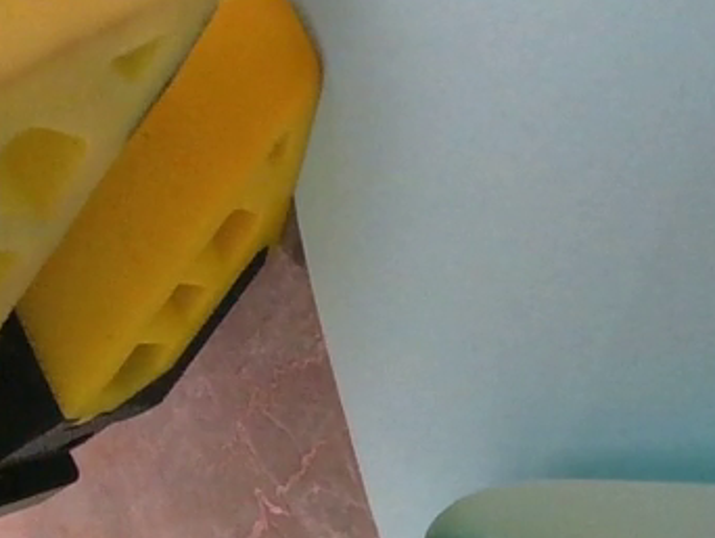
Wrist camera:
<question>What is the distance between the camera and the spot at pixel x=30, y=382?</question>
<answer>About 118 mm.</answer>
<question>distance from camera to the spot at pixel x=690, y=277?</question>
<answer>About 68 mm.</answer>
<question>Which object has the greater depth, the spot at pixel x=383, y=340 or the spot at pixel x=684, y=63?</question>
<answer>The spot at pixel x=383, y=340.</answer>
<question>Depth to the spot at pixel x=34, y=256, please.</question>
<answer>About 86 mm.</answer>
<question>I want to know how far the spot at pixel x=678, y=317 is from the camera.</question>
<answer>About 71 mm.</answer>
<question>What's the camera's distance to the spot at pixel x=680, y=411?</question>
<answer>About 73 mm.</answer>
